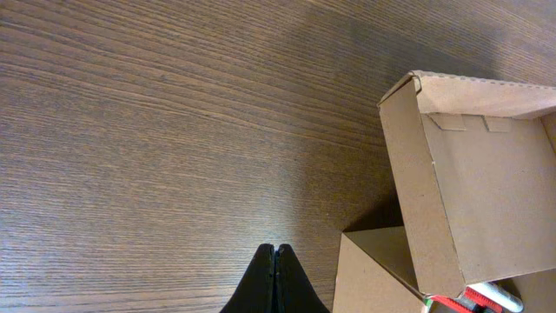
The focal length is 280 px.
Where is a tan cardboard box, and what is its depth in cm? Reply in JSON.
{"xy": [470, 126], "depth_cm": 22.4}
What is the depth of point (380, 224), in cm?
28.6
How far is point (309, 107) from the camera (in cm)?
23.5
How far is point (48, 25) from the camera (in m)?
0.17
